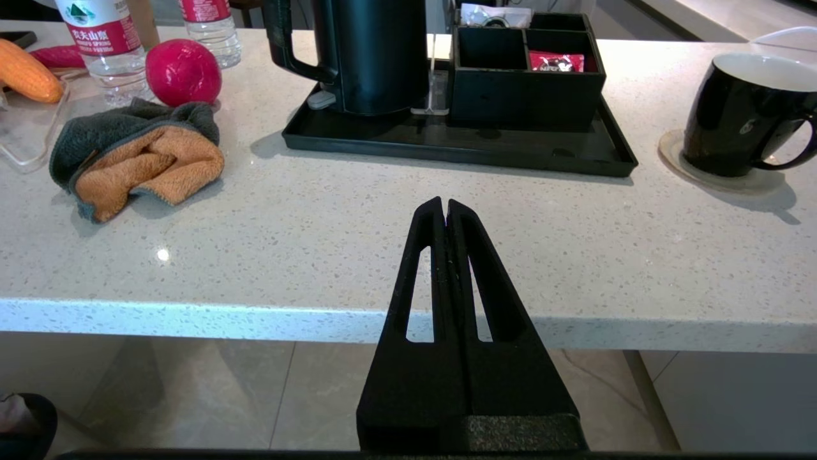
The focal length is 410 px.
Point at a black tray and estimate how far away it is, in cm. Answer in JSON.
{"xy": [460, 144], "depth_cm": 45.1}
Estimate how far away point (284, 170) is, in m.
0.414
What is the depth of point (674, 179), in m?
0.414
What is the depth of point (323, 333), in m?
0.305
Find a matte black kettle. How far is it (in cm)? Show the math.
Location: (376, 54)
Edges: (272, 58), (427, 58)
Apparent size = 427 - 272 = 155 px
Actual size ≈ 16.8 cm
Depth = focal length · actual size / apparent size = 410 · 16.8 / 155 = 44.4 cm
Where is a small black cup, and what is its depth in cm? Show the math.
Location: (740, 118)
Edges: (749, 53), (749, 171)
Apparent size = 171 - 53 = 118 px
Actual size ≈ 11.7 cm
Depth = focal length · actual size / apparent size = 410 · 11.7 / 118 = 40.7 cm
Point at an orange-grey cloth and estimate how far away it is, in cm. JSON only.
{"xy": [140, 156], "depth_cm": 37.5}
